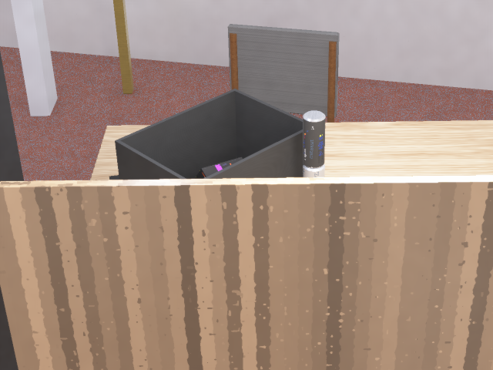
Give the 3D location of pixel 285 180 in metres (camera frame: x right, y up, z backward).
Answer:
(0.068, 0.007, -1.590)

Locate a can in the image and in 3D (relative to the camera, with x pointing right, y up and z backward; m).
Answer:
(313, 139), at (0.159, 0.108, -2.152)

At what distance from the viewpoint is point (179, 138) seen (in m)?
2.379

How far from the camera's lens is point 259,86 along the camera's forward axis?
11.568ft

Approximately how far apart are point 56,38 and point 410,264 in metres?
4.048

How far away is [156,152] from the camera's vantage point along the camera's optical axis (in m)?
2.340

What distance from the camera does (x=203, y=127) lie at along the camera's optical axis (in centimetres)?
242.6

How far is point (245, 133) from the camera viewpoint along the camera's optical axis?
98.18 inches

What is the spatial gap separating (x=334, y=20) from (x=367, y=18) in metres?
0.176

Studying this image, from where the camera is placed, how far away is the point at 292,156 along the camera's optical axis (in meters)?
2.260

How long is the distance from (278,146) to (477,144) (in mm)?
715

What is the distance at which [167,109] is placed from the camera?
4.705 metres

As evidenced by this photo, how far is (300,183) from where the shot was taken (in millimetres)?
1583

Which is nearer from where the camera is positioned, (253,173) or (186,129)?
(253,173)

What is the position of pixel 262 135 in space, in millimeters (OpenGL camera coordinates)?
(42, 133, -2440)

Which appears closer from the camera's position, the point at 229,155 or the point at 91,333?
the point at 91,333

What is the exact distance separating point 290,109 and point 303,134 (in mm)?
1383
